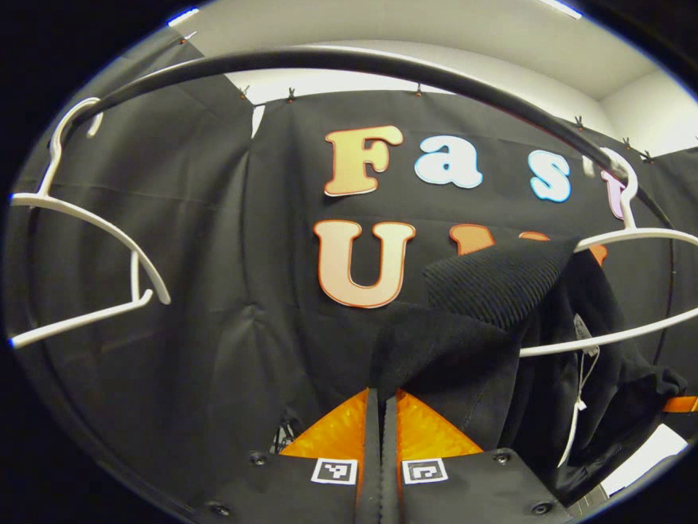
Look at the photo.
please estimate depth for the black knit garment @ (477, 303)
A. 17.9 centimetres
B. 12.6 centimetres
B

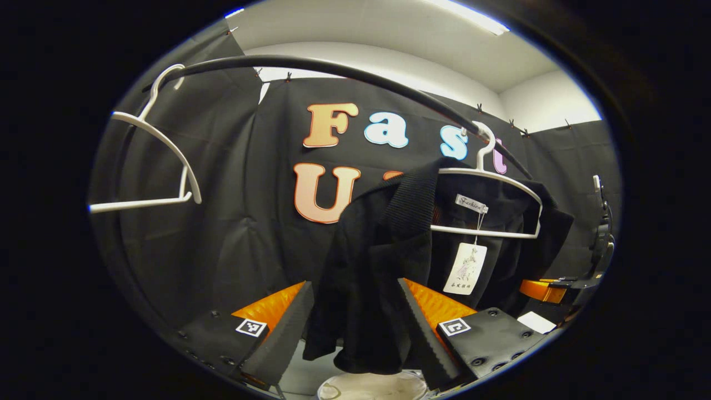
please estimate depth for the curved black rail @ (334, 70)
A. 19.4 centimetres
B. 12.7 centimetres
B

